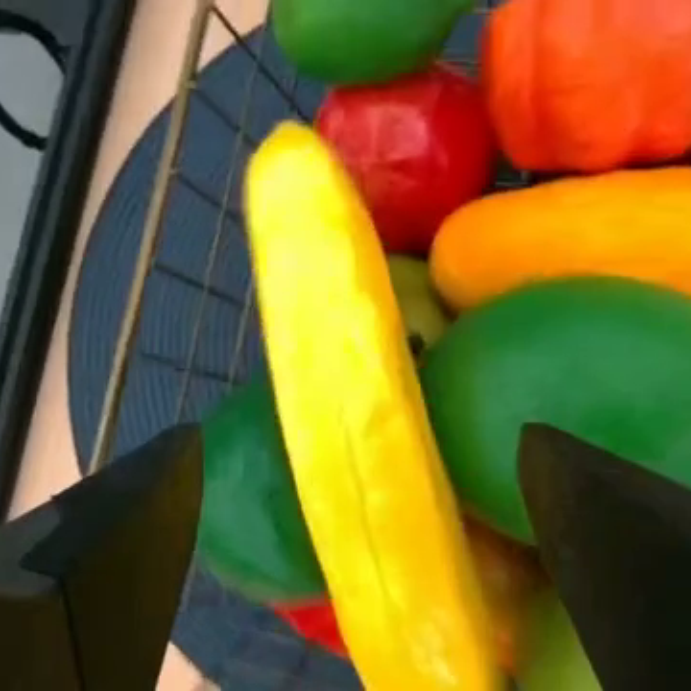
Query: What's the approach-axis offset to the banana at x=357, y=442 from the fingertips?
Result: 29 millimetres
